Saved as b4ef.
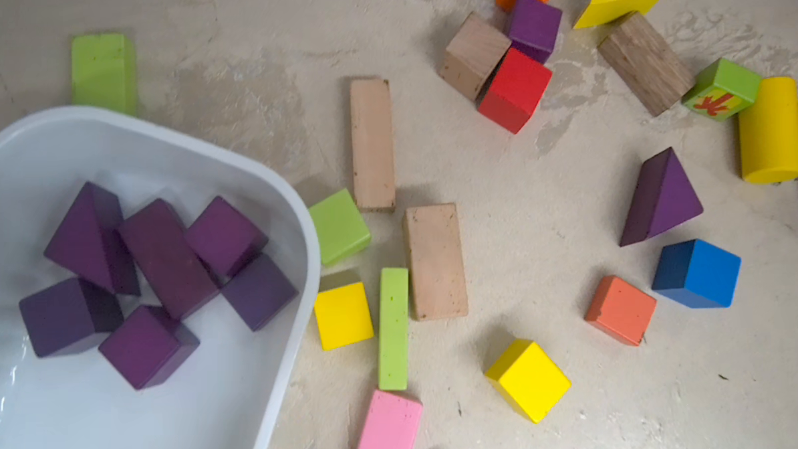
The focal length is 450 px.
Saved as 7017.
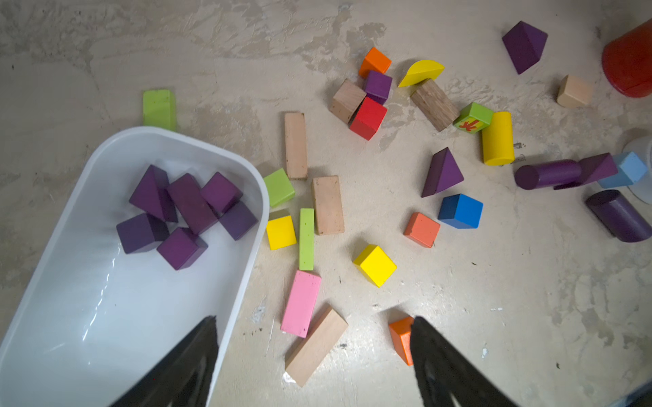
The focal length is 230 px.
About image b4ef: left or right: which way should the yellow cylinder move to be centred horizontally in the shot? left
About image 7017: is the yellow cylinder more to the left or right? right
